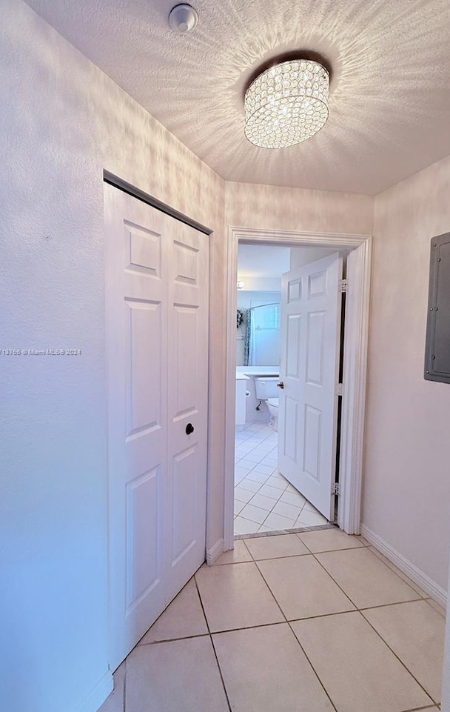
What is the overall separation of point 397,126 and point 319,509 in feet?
8.26

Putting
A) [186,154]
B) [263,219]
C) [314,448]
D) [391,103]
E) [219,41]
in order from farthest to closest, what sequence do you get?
[314,448] → [263,219] → [186,154] → [391,103] → [219,41]

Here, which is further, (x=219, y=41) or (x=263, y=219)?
(x=263, y=219)

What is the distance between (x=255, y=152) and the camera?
163 cm

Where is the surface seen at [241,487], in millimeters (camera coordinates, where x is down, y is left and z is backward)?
(1229, -155, -2999)

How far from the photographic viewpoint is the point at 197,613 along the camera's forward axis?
5.32 ft

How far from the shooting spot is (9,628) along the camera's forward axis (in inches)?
35.1

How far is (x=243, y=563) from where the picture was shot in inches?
78.6

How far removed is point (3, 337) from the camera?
33.7 inches

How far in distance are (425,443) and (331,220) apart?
58.6 inches

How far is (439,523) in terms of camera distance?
1.72 m

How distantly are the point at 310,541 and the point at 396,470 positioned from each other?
0.78m

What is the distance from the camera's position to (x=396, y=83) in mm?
1175

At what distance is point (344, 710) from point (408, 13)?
7.70 ft

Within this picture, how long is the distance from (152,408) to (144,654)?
3.47ft

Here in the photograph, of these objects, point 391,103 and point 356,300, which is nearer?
point 391,103

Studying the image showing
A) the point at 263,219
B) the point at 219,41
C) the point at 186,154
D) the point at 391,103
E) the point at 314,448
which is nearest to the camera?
the point at 219,41

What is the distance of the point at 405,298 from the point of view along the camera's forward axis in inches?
76.0

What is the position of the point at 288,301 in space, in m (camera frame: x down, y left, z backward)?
(-0.52, -0.61, -3.04)

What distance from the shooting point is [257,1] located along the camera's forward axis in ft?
2.88

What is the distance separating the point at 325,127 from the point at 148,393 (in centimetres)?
146

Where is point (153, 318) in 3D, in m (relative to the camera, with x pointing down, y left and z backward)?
(-0.17, 0.33, -1.45)
